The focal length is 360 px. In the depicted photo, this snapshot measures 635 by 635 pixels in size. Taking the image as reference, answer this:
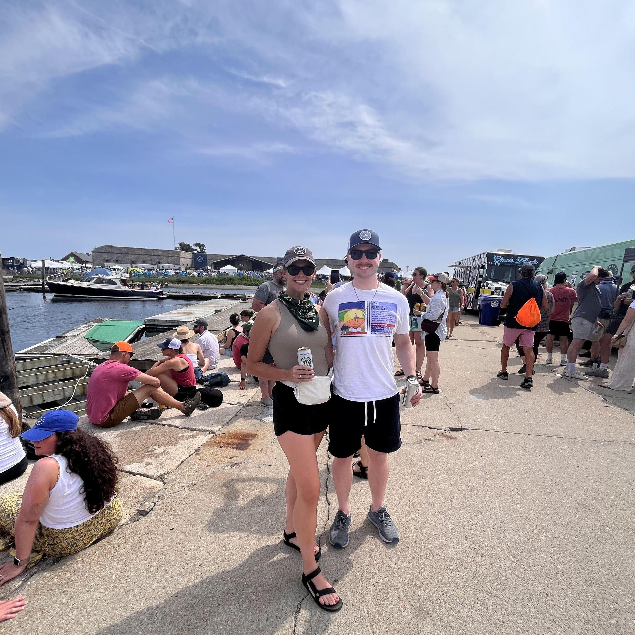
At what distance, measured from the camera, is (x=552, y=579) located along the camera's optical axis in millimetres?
2129

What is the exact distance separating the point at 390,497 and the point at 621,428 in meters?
3.44

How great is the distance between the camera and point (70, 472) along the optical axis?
2.23 metres

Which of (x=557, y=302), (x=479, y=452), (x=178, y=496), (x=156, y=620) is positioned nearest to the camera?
(x=156, y=620)

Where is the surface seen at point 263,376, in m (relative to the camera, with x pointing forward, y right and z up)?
(1.97, -0.30, -0.32)

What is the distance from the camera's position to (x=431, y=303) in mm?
5316

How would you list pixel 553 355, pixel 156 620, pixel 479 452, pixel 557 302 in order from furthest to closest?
pixel 553 355, pixel 557 302, pixel 479 452, pixel 156 620

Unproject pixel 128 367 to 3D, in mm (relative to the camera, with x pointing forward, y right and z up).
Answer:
(4383, -2316, -615)

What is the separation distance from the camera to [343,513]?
97.7 inches

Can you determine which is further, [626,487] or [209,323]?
[209,323]

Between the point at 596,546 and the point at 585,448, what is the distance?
1758 mm

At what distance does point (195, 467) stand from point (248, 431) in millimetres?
924

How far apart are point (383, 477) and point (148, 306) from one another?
125 ft

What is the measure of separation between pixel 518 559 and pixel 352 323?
184 cm

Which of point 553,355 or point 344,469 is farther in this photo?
point 553,355

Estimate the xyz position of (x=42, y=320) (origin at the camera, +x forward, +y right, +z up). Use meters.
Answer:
(27.14, -20.80, -0.25)

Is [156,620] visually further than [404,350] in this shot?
No

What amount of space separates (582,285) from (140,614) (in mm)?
7988

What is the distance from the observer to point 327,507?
9.25 feet

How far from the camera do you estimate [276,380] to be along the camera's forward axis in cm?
207

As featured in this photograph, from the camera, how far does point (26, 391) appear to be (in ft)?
19.9

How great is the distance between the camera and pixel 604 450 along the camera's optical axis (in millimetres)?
3789

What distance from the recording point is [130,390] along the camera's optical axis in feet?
15.2
